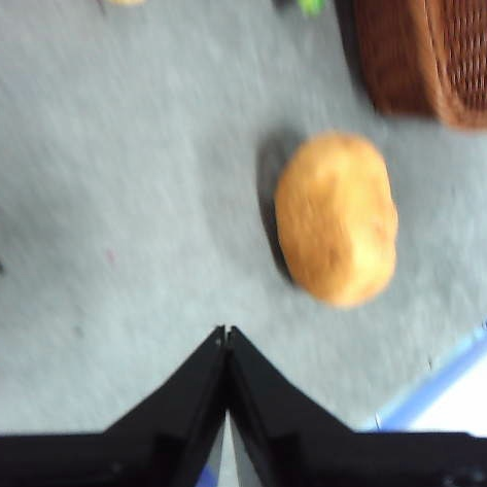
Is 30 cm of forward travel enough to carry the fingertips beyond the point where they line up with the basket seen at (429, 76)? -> Yes
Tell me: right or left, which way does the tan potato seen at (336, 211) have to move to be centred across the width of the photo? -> Left
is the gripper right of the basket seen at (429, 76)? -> No
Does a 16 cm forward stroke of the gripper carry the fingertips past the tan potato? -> Yes
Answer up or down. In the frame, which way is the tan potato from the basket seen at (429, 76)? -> Down
